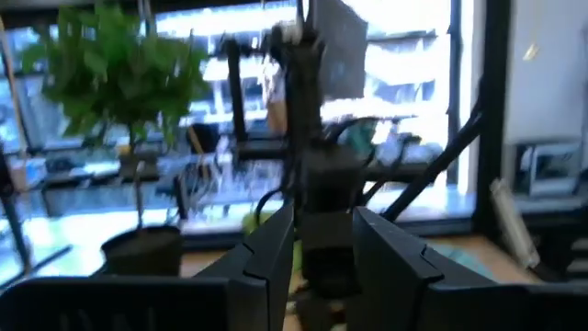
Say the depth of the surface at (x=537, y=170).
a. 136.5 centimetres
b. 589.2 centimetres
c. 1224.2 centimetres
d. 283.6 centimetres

d

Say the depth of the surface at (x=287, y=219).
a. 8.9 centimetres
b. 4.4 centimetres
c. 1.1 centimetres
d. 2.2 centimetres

a

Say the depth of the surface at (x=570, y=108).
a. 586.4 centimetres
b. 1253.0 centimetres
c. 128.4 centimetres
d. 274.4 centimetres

d

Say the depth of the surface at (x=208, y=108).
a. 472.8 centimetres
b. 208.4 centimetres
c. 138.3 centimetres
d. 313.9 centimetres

d

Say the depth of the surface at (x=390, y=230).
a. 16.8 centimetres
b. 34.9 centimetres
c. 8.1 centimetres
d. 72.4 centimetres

c

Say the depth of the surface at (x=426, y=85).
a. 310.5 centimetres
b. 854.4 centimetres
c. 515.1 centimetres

a

